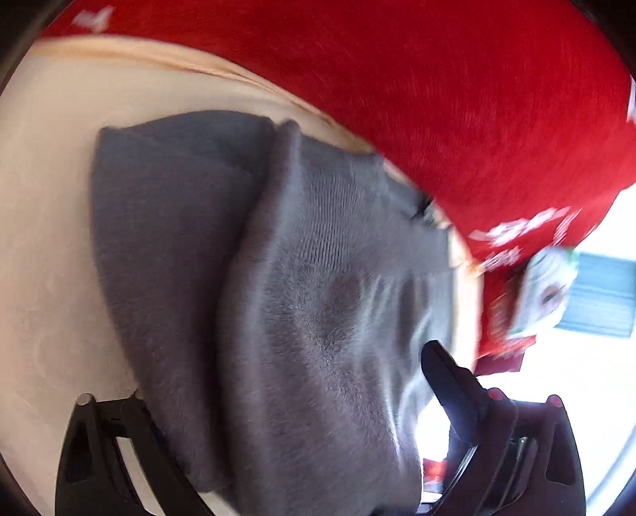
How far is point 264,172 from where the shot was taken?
0.436 feet

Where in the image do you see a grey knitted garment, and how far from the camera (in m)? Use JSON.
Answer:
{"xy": [302, 301], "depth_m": 0.146}

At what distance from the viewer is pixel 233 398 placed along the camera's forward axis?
0.340 ft

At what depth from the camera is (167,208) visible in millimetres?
100

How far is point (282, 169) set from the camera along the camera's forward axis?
0.131 m

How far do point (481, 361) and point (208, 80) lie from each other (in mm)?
1437

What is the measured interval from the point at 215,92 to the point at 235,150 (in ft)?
0.141

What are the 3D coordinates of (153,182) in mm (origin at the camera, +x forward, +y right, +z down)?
(93, -79, -43)

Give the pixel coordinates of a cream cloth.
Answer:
(44, 254)

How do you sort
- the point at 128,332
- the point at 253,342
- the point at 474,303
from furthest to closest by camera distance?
the point at 474,303
the point at 253,342
the point at 128,332

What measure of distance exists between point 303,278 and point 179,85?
0.462 feet

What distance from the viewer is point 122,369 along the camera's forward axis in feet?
0.277

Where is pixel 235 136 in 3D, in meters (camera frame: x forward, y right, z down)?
(0.120, -0.047, -0.077)

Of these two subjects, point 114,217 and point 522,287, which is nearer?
point 114,217

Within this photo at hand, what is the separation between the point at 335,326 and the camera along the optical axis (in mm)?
165

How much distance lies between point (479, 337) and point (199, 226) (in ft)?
3.606

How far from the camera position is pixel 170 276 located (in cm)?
10.2

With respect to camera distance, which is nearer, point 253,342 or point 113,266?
point 113,266

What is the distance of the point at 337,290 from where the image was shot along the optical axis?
0.555 feet
